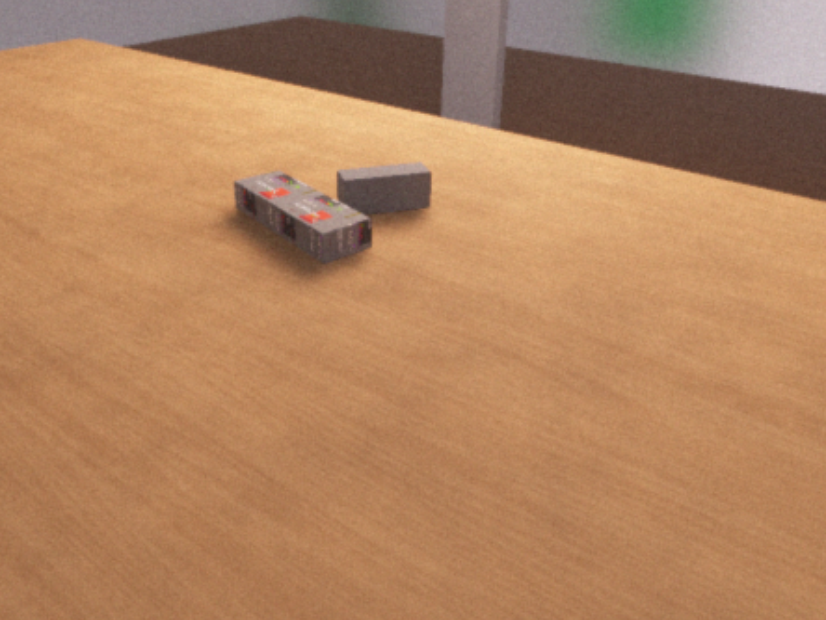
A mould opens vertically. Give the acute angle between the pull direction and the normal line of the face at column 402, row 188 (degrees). 90°
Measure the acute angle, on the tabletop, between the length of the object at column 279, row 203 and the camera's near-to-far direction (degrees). 41°
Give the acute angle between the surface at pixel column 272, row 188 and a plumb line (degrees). 90°
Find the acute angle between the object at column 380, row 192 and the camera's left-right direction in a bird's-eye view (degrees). 18°
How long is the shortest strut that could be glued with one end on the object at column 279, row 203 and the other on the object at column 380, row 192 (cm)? 1.5 centimeters
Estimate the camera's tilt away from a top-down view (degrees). 59°
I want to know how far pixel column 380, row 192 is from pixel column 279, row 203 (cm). 8.1 centimeters
